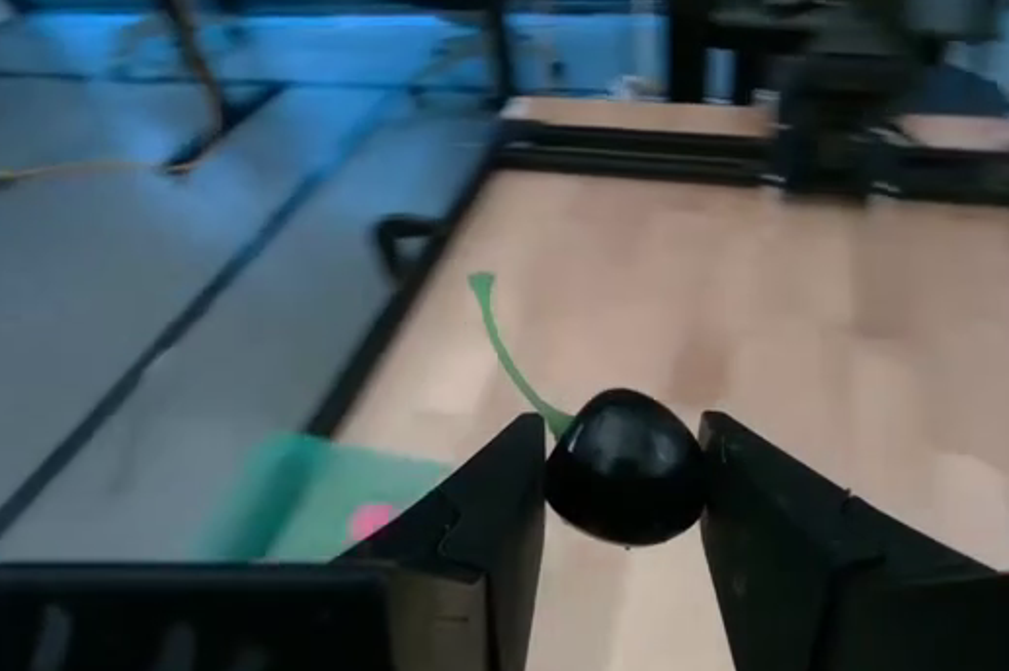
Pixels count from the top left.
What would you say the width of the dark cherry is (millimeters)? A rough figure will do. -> 25 millimetres
